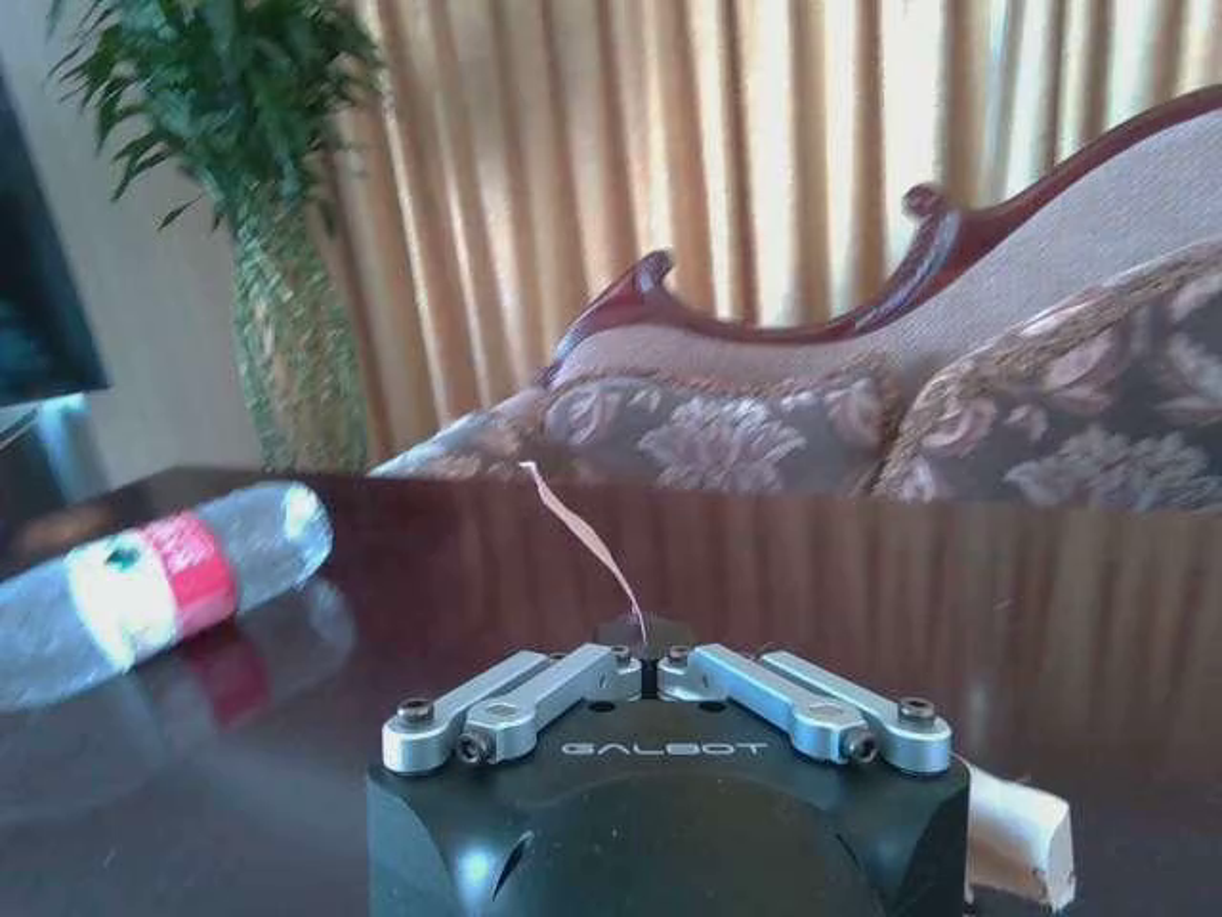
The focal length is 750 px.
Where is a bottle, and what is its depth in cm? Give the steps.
Position in the image: (104, 606)
Endpoints: (126, 531), (176, 641)
Span in the image = sqrt((176 - 126)**2 + (641 - 531)**2) = 121 px
Real span ~ 6.1 cm
Depth = focal length * real span / span in the image = 750 * 6.1 / 121 = 37.8 cm
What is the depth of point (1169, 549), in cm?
36.1
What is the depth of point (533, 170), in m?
2.311
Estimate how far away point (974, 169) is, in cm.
183.0
